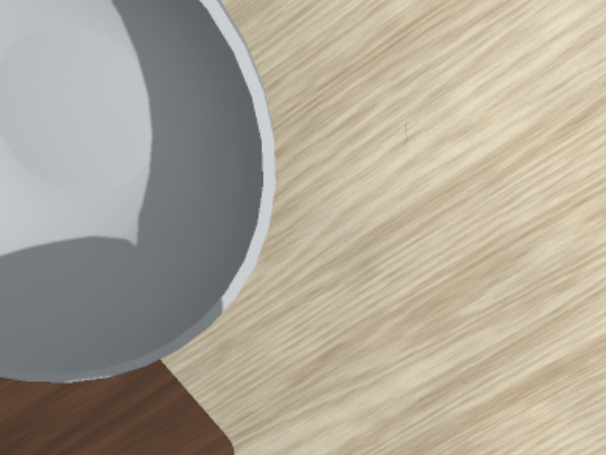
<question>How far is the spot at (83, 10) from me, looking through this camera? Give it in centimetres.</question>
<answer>approx. 20.8 cm</answer>
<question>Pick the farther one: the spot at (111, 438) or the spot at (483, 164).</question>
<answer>the spot at (111, 438)</answer>
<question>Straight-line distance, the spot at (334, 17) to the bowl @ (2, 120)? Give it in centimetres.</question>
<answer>approx. 10.5 cm</answer>
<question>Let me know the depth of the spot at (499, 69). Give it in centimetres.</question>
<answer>approx. 20.9 cm</answer>
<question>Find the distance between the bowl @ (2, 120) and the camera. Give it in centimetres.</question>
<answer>approx. 22.4 cm</answer>
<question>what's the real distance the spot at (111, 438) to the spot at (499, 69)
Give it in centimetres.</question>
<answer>approx. 19.2 cm</answer>
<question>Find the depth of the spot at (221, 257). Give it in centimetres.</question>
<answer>approx. 20.5 cm</answer>
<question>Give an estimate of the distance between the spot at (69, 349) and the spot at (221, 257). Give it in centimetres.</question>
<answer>approx. 5.2 cm</answer>
